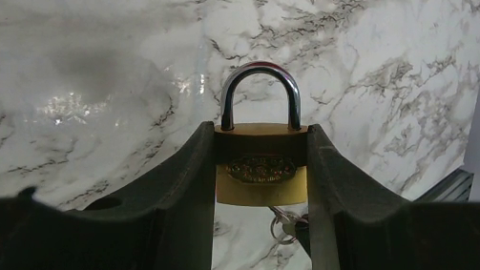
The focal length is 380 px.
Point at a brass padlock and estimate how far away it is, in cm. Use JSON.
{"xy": [261, 170], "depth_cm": 14.3}
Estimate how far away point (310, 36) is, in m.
0.286
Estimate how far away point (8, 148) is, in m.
0.157
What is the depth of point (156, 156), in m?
0.212
